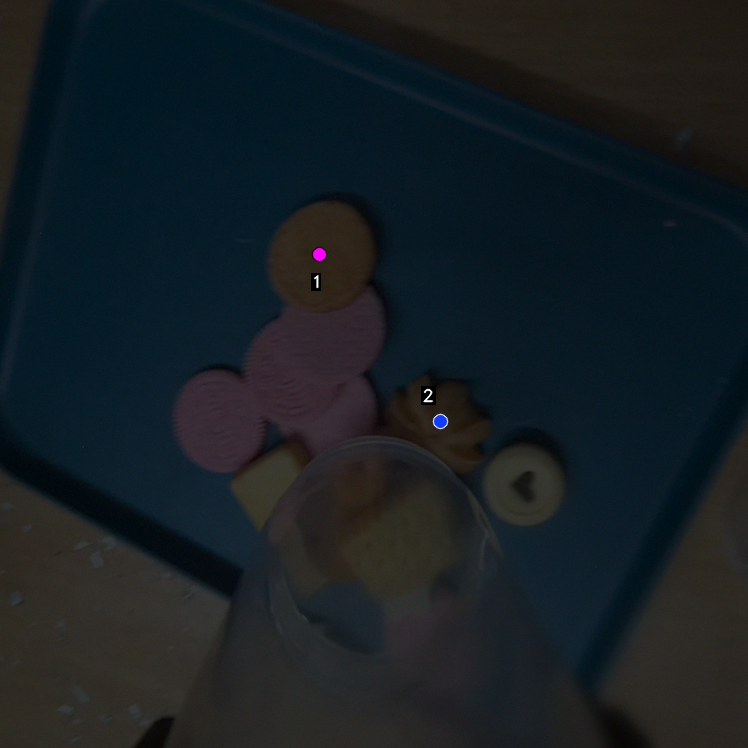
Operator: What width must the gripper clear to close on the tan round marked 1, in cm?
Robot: 4.4
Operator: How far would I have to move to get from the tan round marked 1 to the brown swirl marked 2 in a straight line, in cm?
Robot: 7.7
